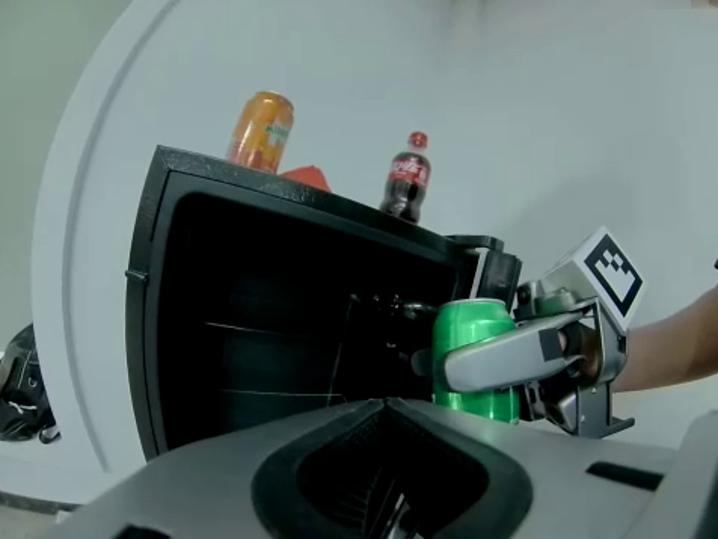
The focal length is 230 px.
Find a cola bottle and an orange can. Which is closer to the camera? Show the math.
Cola bottle: at (409, 178), depth ≈ 30.7 cm
Orange can: at (261, 133), depth ≈ 21.3 cm
Compare the depths: 21.3 < 30.7
Closer to the camera: orange can
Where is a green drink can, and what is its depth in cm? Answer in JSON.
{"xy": [472, 320], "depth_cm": 15.5}
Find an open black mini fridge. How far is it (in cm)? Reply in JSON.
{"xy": [282, 320], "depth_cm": 48.2}
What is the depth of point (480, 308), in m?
0.159
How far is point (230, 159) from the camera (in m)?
0.207
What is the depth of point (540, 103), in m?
0.549
